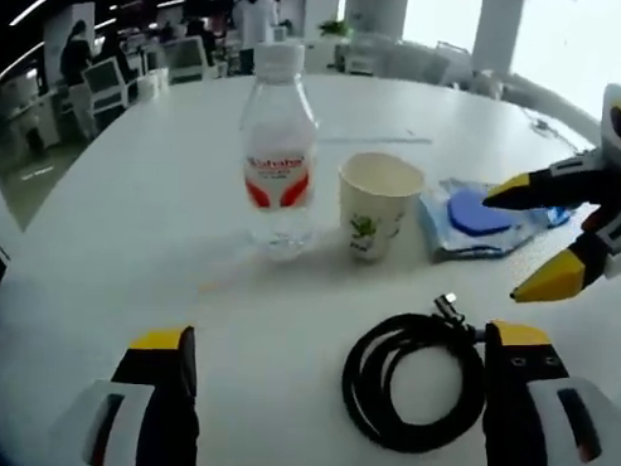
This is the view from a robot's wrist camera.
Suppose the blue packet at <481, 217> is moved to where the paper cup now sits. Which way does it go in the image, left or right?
left
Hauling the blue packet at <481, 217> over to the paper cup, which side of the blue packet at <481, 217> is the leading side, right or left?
left
